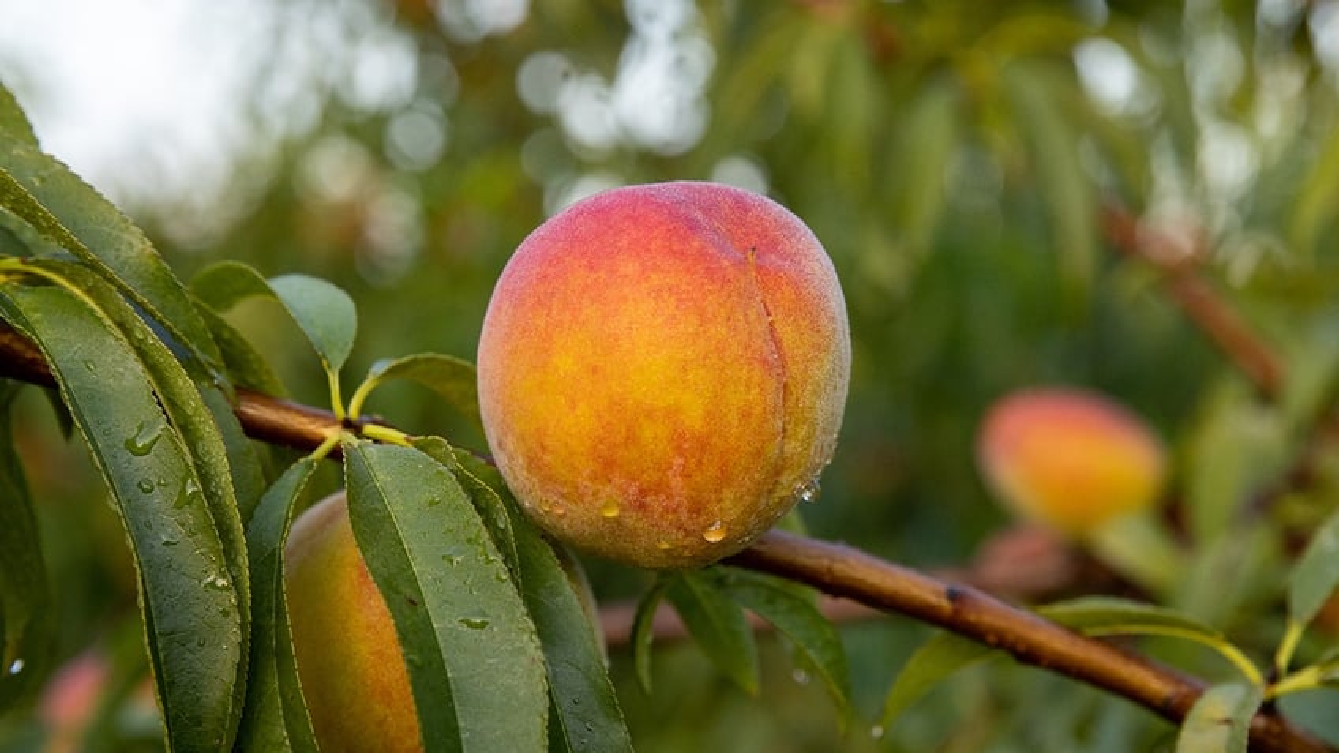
Q1. Let me know the depth of the green leaf at [191, 428].
A1. About 351 millimeters.

Q2. Measured from the camera, is the peach at [665, 371] farther than the leaf with water droplets at [795, 625]? Yes or no?
A2. No.

Q3. Which is nearest the camera out of the spot at pixel [18, 605] and the spot at pixel [670, 545]?
A3. The spot at pixel [670, 545].

Q4. Please compute the straight-line distance between the green leaf at [191, 428] and the leaf with water droplets at [795, 625].
A4. About 135 millimeters.

Q5. From the camera, how far is the spot at pixel [253, 373]?
A5. About 395 millimeters.

Q6. Please report the distance between the lens and the spot at pixel [663, 414].
A6. About 355 millimeters.

